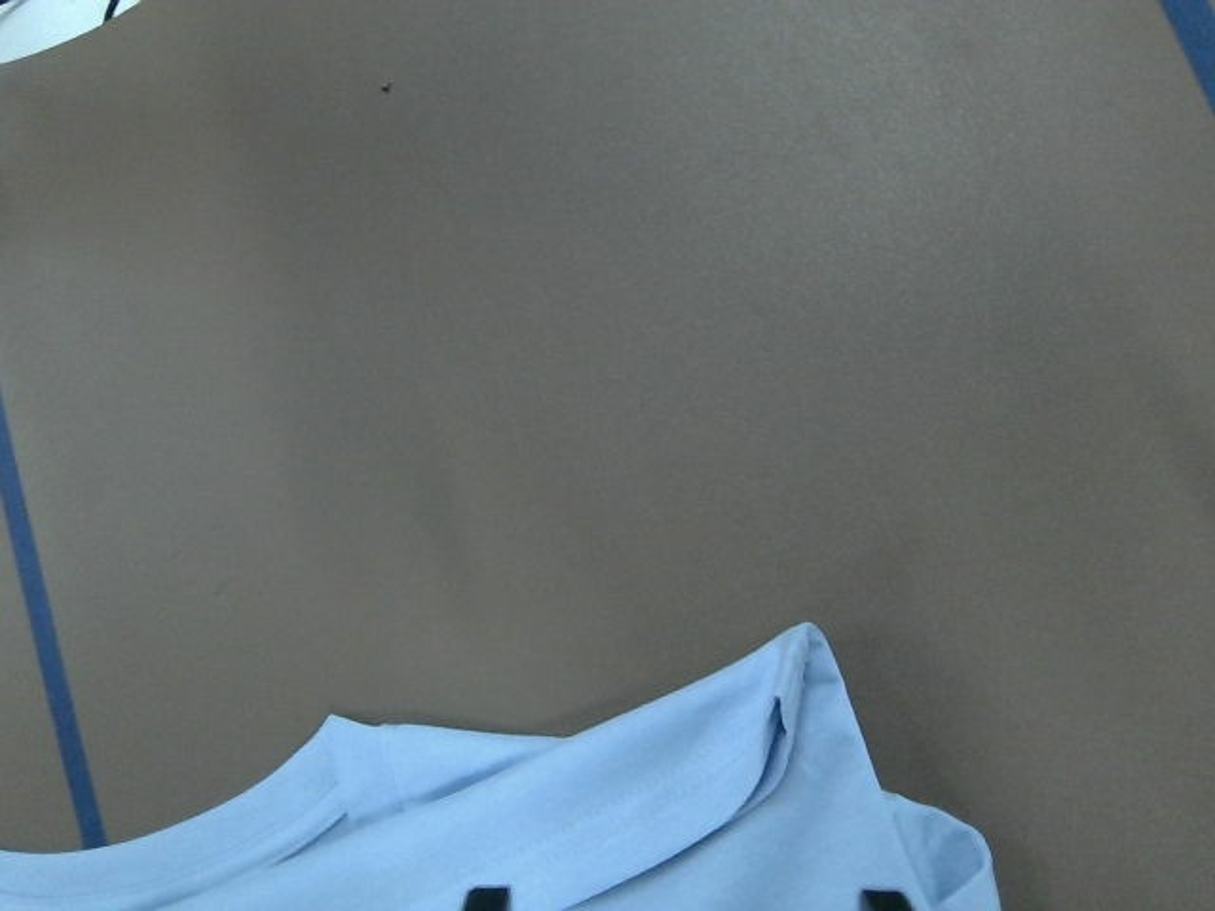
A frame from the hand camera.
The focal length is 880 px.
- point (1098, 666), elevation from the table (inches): 0
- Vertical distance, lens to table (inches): 10
